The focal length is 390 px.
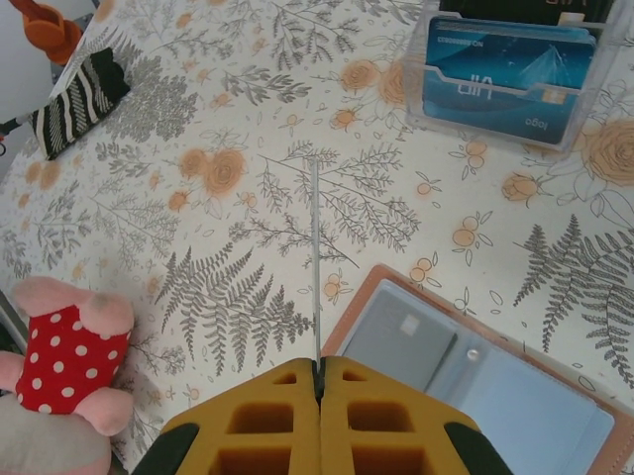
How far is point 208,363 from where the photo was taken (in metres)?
0.307

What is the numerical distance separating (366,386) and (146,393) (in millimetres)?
314

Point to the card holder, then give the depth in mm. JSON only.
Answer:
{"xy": [475, 382], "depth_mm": 212}

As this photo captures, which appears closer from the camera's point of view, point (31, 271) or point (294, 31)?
point (294, 31)

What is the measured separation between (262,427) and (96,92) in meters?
0.506

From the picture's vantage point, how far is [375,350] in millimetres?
242

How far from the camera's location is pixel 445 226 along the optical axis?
252 mm

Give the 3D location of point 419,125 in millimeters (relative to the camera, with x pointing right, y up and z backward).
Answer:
(72, 79, -277)

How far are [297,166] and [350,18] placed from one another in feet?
0.450

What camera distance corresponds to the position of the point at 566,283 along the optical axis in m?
0.215

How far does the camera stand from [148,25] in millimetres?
468

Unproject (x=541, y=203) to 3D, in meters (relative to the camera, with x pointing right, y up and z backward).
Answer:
(0.132, 0.020, -0.230)

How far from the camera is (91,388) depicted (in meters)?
0.305

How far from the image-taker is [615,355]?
0.197 metres

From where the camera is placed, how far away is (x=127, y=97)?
0.450 meters

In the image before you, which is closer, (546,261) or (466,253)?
(546,261)

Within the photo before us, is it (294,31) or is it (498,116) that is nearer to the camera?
(498,116)

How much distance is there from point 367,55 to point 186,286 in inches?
9.62

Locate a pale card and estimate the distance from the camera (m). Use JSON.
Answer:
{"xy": [401, 332], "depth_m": 0.237}
